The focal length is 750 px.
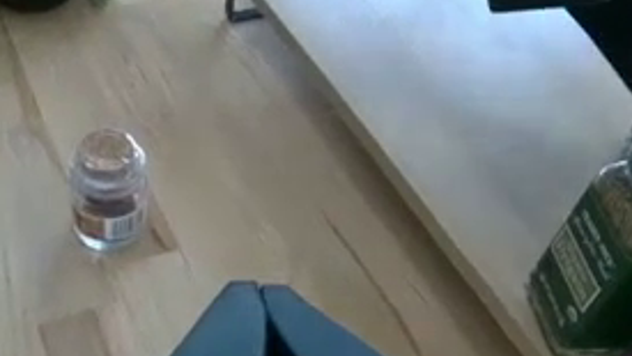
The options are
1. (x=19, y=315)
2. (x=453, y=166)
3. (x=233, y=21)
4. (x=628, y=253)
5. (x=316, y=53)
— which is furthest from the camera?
(x=233, y=21)

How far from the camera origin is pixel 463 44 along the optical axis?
1.665 feet

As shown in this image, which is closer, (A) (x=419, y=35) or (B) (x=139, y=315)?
(B) (x=139, y=315)

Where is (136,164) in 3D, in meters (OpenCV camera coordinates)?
(-0.093, -0.007, 0.371)

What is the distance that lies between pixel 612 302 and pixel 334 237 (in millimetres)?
158

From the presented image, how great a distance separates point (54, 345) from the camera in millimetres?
350

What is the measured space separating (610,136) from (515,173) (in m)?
0.074

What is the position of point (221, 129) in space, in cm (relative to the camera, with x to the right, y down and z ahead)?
(-6.2, -3.1, 47.7)

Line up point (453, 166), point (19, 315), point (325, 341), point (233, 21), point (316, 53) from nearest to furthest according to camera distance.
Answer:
point (325, 341)
point (19, 315)
point (453, 166)
point (316, 53)
point (233, 21)

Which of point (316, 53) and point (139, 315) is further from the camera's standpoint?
point (316, 53)

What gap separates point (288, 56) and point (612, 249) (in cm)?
29.1

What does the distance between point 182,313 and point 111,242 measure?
5.6cm

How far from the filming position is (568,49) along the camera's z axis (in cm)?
52.2

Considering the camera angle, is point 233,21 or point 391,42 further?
point 233,21

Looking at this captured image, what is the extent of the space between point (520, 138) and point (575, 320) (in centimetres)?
14.3

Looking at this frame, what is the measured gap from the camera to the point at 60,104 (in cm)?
46.6

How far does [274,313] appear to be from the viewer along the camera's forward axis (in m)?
0.093

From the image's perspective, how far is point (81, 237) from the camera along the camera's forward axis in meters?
0.393

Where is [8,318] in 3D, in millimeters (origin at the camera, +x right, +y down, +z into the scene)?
(-156, 71, 355)

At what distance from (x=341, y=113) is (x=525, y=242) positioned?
0.418 feet

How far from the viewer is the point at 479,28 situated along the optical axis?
0.523m

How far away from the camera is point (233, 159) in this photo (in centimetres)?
46.0

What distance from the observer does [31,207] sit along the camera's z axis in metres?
0.405
